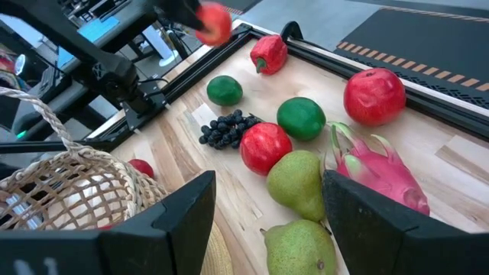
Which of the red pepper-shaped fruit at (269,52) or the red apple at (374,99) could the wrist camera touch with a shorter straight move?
the red apple
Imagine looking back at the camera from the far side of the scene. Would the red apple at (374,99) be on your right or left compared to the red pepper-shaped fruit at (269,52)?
left
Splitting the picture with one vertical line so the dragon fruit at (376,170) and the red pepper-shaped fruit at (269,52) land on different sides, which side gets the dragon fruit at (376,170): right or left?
right
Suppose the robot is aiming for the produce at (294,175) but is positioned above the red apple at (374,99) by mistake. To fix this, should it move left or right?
left
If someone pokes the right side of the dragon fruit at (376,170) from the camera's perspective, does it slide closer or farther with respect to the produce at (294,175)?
closer
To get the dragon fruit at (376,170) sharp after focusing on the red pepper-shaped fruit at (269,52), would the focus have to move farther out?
no
